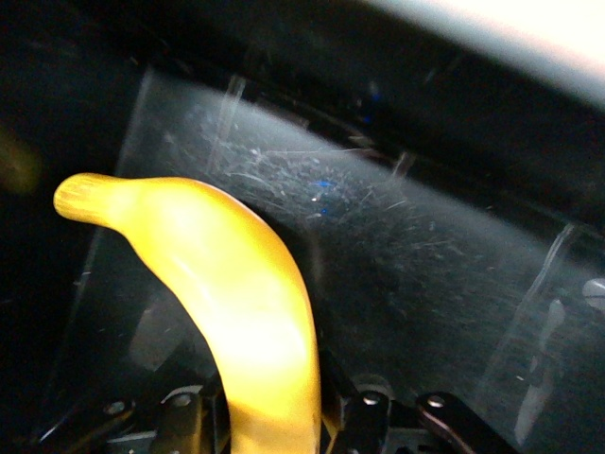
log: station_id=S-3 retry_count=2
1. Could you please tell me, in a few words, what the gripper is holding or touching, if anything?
A yellow banana
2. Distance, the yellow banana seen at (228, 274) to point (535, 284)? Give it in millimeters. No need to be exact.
135 mm
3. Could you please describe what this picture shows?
A shiny yellow banana, probably a toy, is between the dark jaws of a gripper above a scuffed, dark, glossy surface.
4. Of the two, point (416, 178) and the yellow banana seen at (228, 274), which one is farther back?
point (416, 178)
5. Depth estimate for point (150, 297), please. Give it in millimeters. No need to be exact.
176 mm
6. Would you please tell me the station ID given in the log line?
Station S-3
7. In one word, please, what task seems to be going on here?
Grasping
